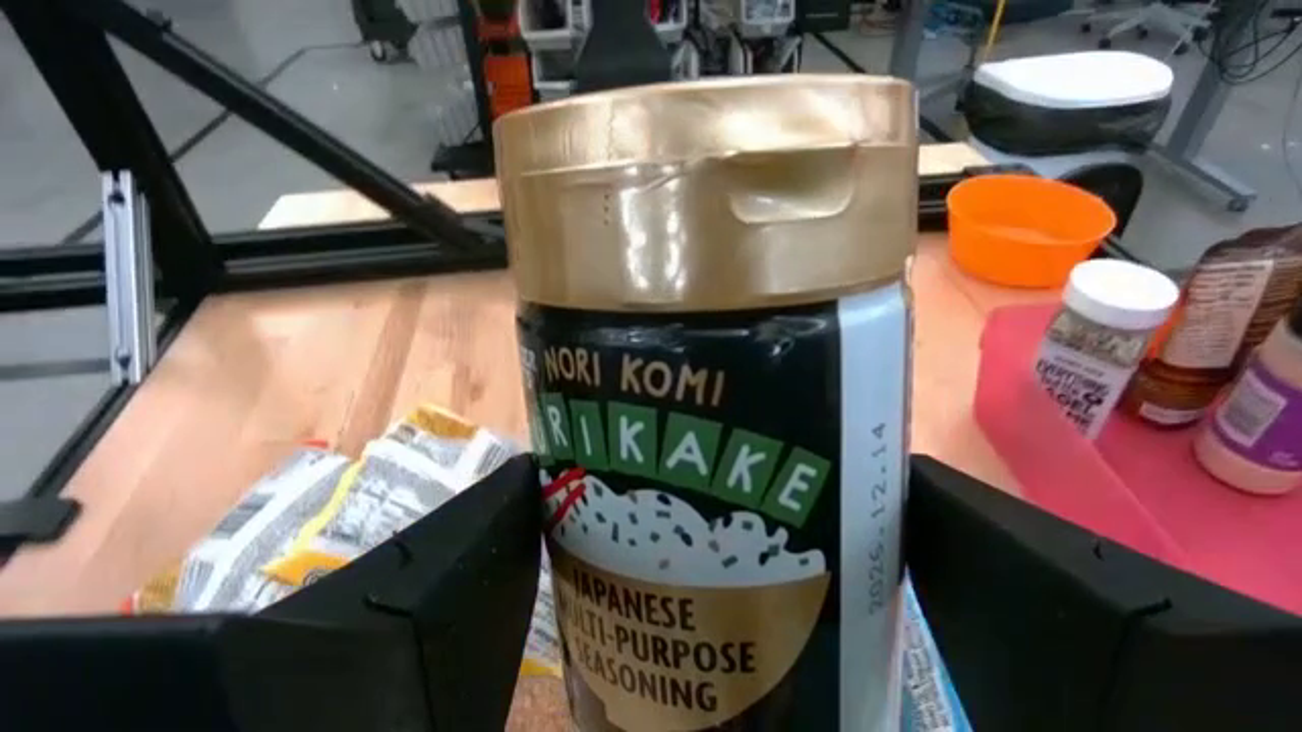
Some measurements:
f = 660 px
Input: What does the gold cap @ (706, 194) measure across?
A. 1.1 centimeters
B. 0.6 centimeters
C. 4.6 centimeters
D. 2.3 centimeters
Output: D
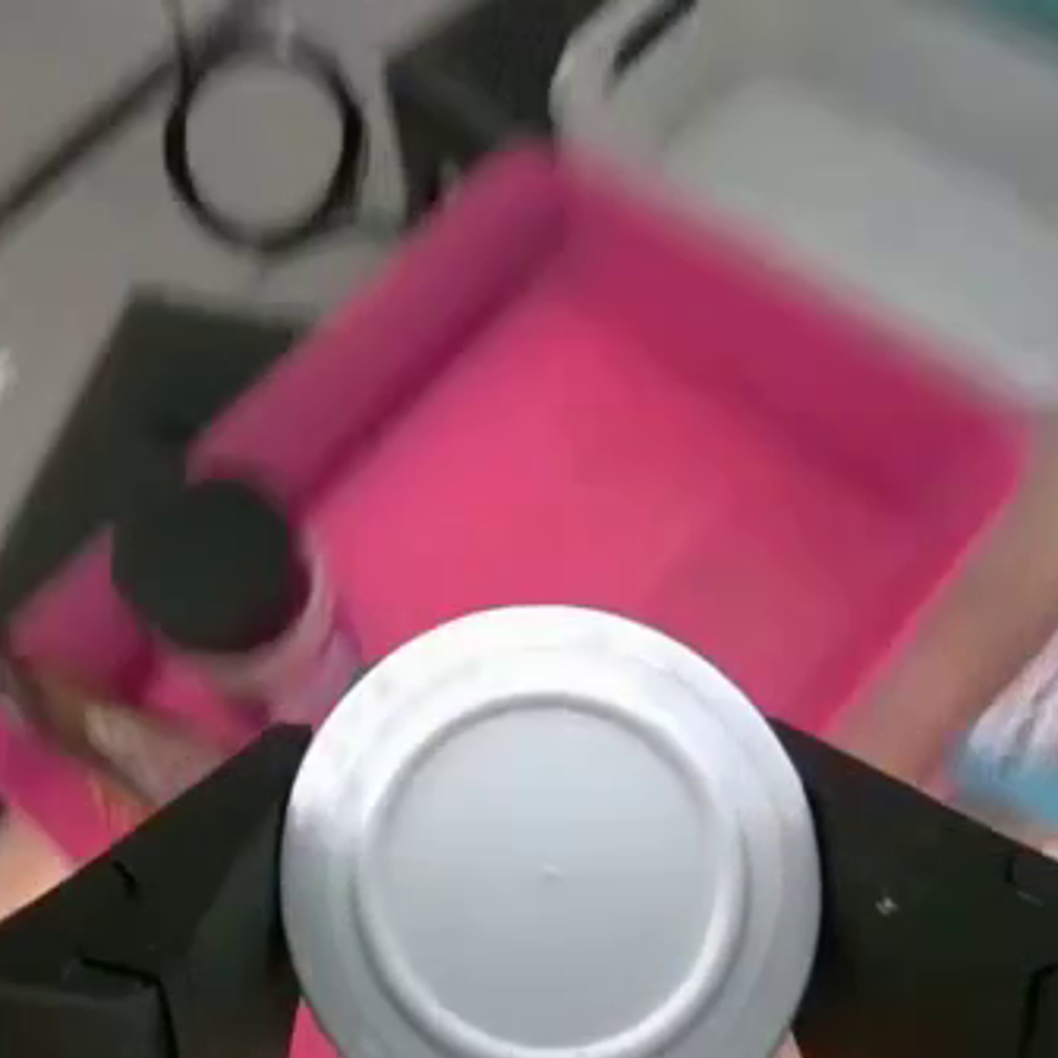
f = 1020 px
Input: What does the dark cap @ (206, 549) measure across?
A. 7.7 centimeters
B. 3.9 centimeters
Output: B
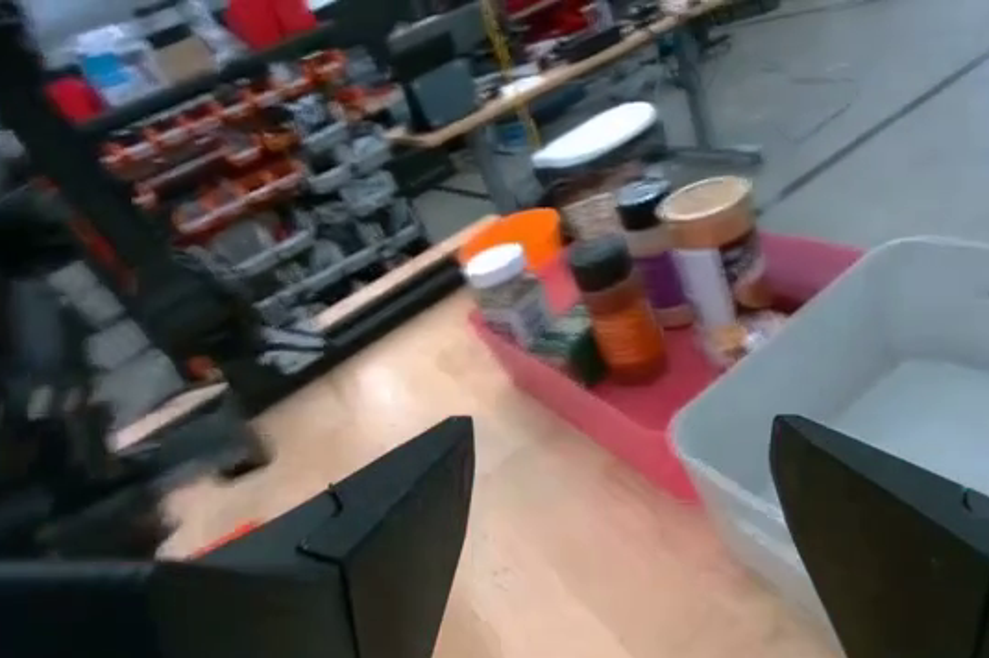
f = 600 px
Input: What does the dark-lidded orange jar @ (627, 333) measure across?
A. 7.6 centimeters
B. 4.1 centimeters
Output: B
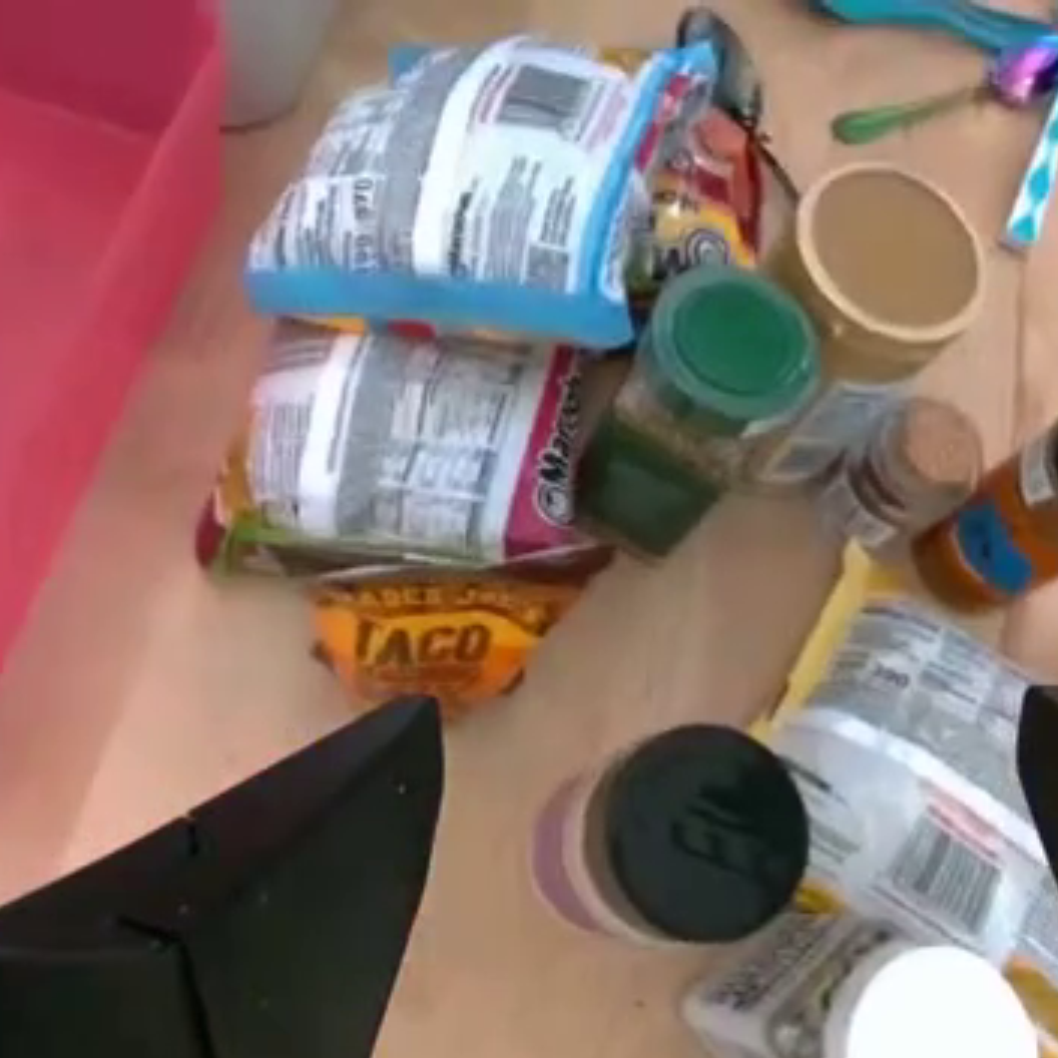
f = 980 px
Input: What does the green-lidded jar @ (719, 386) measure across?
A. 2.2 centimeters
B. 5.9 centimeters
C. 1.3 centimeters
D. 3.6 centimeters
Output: D
